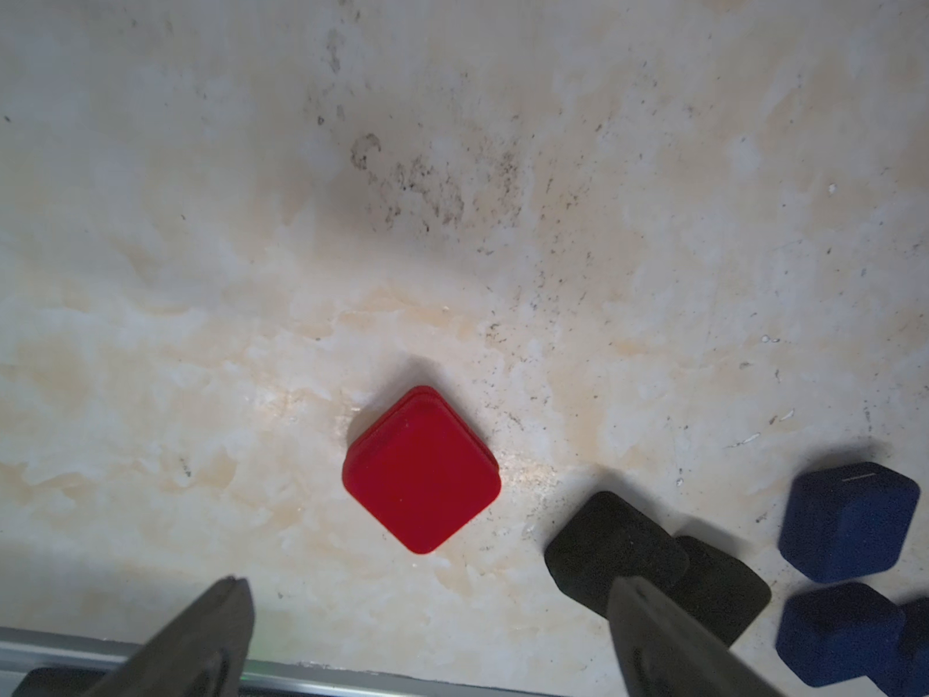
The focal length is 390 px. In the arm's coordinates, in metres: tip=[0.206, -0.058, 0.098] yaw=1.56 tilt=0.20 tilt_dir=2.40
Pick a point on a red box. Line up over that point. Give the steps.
Red box: at (418, 466)
Spot straight below the gripper: (394, 444)
Offset right in the picture ≈ 0.010 m
Offset up in the picture ≈ -0.011 m
Picture right, in the arm's axes = (cos(yaw), sin(yaw)) = (cos(1.56), sin(1.56)) = (0.011, 1.000)
Picture up, in the arm's axes = (-sin(yaw), cos(yaw)) = (-1.000, 0.011)
Move = offset right · picture right + offset up · picture up = 0.010 · (0.011, 1.000) + (-0.011) · (-1.000, 0.011) = (0.011, 0.010) m
Goal = tip + move = (0.206, -0.058) + (0.011, 0.010) = (0.217, -0.048) m
Length of the move = √(0.011² + 0.010²) = 0.015 m
Already lined up (within 0.02 m)? 0.015 < 0.02, so yes
